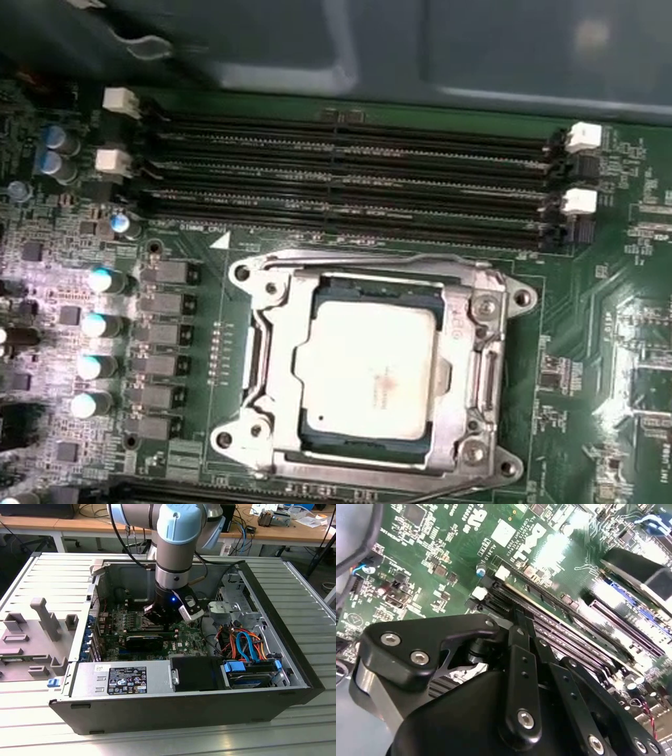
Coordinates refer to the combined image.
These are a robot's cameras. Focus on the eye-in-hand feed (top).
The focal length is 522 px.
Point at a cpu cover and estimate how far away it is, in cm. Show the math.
Pixel: (483, 381)
Opposite edges: (249, 359), (500, 380)
Apparent size = √((500 - 249)² + (380 - 359)²) = 252 px
Actual size ≈ 8.1 cm
Distance = focal length × actual size / apparent size = 522 × 8.1 / 252 = 16.8 cm
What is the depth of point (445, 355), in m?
0.165
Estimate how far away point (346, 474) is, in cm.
16.9
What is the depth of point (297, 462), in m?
0.170
